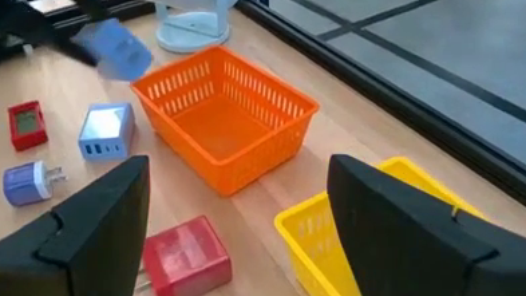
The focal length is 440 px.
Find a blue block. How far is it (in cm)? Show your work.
Location: (107, 125)
Edge pixels: (107, 103), (107, 160)
Apparent size = 160 − 103 = 57 px
Real size ≈ 6.0 cm
Depth = focal length × real size ÷ apparent size = 440 × 6.0 ÷ 57 = 46.3 cm
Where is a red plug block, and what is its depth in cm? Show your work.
Location: (185, 256)
Edge pixels: (150, 277), (223, 247)
Apparent size = √((223 − 150)² + (277 − 247)²) = 79 px
Real size ≈ 5.4 cm
Depth = focal length × real size ÷ apparent size = 440 × 5.4 ÷ 79 = 30.1 cm
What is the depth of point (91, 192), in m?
0.082
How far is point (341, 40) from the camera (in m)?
2.225
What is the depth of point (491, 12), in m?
2.310
